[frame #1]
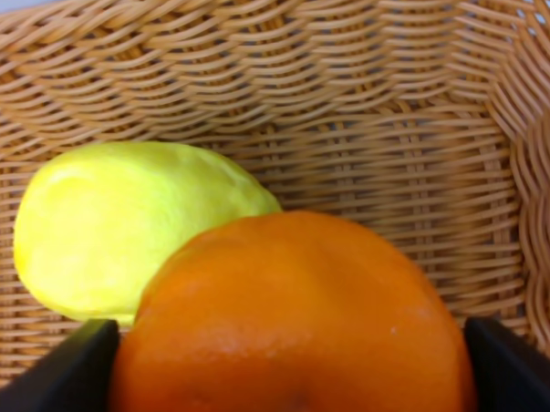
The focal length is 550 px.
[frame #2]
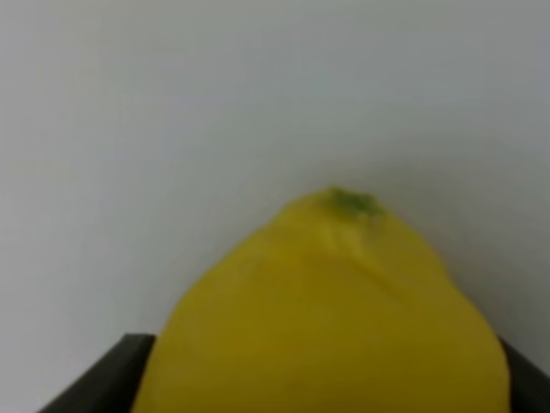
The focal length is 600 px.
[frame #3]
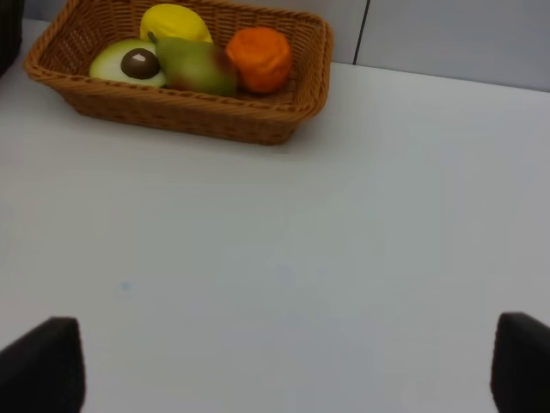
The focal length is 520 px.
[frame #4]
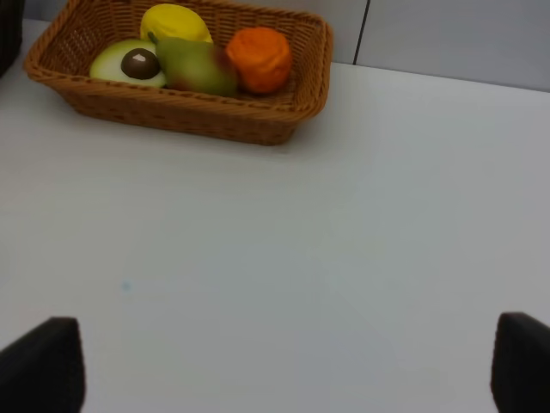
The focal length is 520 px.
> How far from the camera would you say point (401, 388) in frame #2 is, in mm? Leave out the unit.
83
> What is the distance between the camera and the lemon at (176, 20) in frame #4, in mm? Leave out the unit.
561
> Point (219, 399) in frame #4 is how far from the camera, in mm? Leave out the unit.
368
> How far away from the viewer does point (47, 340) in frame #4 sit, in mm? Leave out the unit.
102
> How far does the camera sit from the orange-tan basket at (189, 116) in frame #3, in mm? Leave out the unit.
515
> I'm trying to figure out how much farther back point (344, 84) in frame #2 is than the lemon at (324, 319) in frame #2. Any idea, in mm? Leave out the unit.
45
